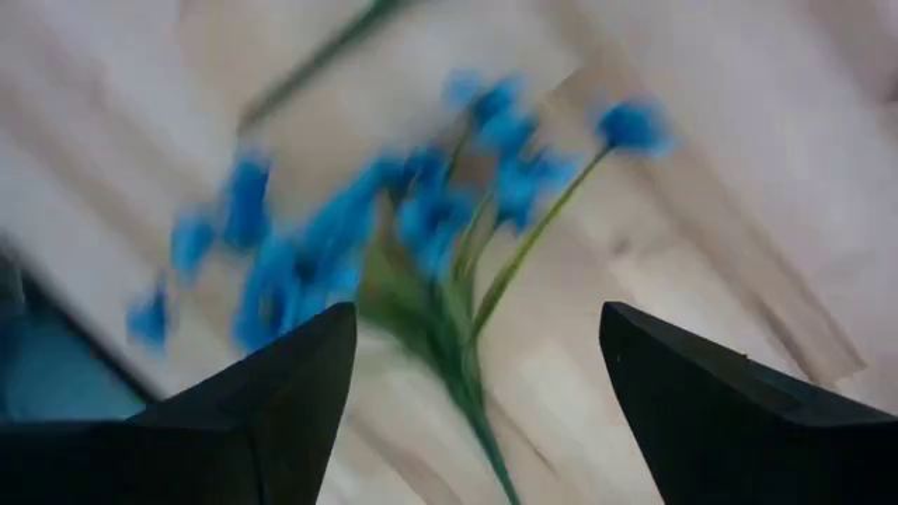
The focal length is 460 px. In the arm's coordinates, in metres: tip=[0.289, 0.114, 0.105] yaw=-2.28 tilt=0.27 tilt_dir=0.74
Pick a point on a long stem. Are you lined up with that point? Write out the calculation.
Long stem: pixel (512, 265)
Going straight down, the gripper lands at: (535, 213)
Error right in the image ≈ -0.009 m
Error up in the image ≈ -0.026 m
Image right, in the arm's axes = (cos(yaw), sin(yaw)) = (cos(-2.28), sin(-2.28)) = (-0.651, -0.759)
Image up, in the arm's axes = (-sin(yaw), cos(yaw)) = (0.759, -0.651)
Move = error right × image right + error up × image up = -0.009 × (-0.651, -0.759) + (-0.026) × (0.759, -0.651) = (-0.014, 0.024) m
New position = tip + move = (0.289, 0.114) + (-0.014, 0.024) = (0.275, 0.138) m
Distance to move = √((-0.014)² + 0.024²) = 0.028 m
Lined up (within 0.02 m)? 0.028 ≥ 0.02, so no
